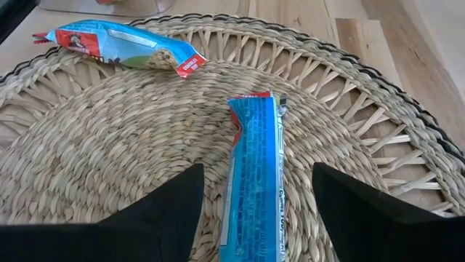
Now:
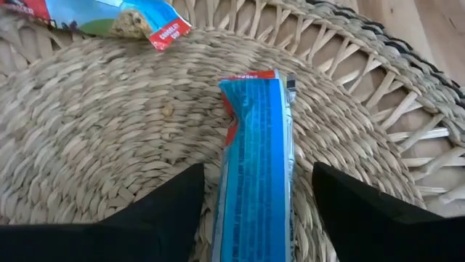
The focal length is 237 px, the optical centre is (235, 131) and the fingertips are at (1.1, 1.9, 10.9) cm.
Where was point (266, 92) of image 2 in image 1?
[262, 106]
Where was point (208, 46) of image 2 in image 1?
[218, 75]
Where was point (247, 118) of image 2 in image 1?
[248, 125]
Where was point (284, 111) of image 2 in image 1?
[276, 120]
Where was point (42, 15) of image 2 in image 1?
[94, 54]
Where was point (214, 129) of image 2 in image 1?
[224, 137]
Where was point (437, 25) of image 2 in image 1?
[404, 57]
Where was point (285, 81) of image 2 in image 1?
[278, 99]
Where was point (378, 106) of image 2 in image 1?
[353, 118]
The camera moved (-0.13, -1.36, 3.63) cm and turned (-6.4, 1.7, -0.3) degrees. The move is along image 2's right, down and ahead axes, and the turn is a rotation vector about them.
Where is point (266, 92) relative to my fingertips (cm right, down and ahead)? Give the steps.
Same point in image 1: (262, 106)
Lens distortion: small
Corrected for the turn = (262, 106) rotated by (6.4, -1.7, 0.3) degrees = (256, 79)
Shift in y = 79 − 92 = -13 px
Pixels from centre = 79 − 131 = -52 px
Depth = (focal length × move down − pixels from centre × move ahead) / shift = (237 × (-1.36) − (-52) × 3.63) / (-13) = (-322.32 − (-188.76)) / (-13) = -133.56 / (-13) = 10.3 cm
Right of the camera = (x − centre x) × depth / focal length = (266 − 235) × 10.3 / 237 = 1.3 cm
Down from the camera = (y − centre y) × depth / focal length = (92 − 131) × 10.3 / 237 = -1.7 cm
From the fingertips = (right, down, depth) − fingertips = (1.3, -1.7, 10.3) − (1.1, 1.9, 10.9) = (0.2, -3.6, -0.6) cm
Between the fingers? no
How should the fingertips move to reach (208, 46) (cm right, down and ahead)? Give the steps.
Same point in image 1: (218, 75)
Lens distortion: small
Corrected for the turn = (218, 75) rotated by (6.4, -1.7, 0.3) degrees = (211, 46)
Shift in x = 211 − 208 = 3 px, too small to triangulate
Depth by eye ≈ 15.0 cm
Right of the camera = (x − centre x) × depth / focal length = (208 − 235) × 15.0 / 237 = -1.7 cm
Down from the camera = (y − centre y) × depth / focal length = (46 − 131) × 15.0 / 237 = -5.4 cm
From the fingertips = (right, down, depth) − fingertips = (-1.7, -5.4, 15.0) − (1.1, 1.9, 10.9) = (-2.8, -7.3, 4.1) cm
Between the fingers? no
